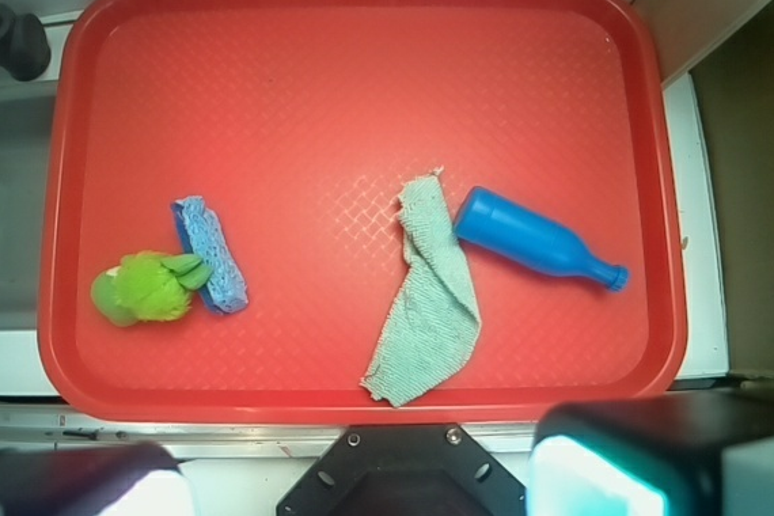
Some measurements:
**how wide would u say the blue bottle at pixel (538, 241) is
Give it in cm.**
3.2

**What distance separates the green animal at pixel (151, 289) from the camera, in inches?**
9.7

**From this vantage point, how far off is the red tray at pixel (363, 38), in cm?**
30.1

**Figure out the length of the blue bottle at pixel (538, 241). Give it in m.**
0.117

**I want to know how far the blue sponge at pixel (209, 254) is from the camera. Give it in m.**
0.259

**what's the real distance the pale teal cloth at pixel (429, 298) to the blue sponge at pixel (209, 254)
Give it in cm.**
13.4

